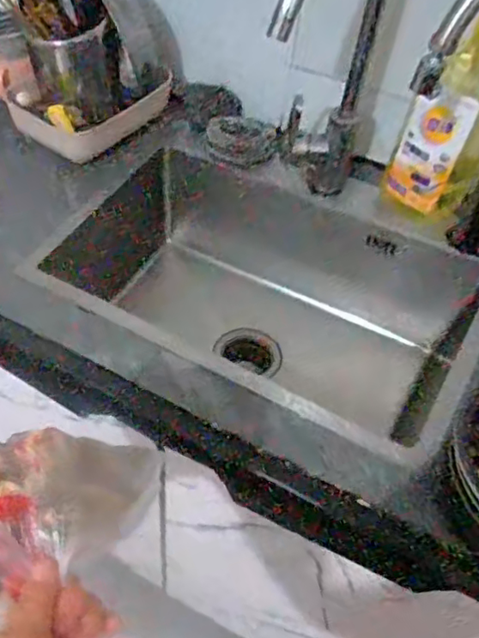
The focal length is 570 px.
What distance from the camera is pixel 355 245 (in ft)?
3.11

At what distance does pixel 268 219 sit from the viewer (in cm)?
98.9

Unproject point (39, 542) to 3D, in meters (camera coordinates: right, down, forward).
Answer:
(-0.127, 0.142, 0.329)

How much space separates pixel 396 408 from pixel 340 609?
39.6 centimetres

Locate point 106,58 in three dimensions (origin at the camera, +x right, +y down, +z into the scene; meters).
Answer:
(-0.197, -0.368, 0.875)

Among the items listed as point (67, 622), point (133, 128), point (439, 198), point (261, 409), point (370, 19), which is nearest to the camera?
point (67, 622)

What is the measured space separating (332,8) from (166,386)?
0.54 m

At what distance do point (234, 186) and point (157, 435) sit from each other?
0.48 m

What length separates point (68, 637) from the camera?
1.023 ft

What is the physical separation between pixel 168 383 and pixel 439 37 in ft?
1.37

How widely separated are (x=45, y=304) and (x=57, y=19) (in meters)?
0.39

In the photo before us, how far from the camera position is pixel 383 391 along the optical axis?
1.00 m

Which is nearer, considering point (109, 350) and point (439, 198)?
point (109, 350)

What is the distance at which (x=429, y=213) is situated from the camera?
85.6cm

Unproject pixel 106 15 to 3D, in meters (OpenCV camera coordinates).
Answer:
(-0.191, -0.413, 0.851)

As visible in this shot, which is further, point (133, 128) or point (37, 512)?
point (133, 128)

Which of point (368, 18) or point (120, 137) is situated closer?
point (368, 18)

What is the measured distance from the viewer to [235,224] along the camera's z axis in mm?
1008

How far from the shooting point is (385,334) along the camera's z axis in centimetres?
97.3

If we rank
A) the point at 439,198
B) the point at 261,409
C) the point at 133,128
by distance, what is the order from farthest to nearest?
the point at 133,128, the point at 439,198, the point at 261,409

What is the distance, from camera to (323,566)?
69.6 centimetres

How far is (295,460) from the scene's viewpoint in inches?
24.40

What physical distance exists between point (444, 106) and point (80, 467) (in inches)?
24.81
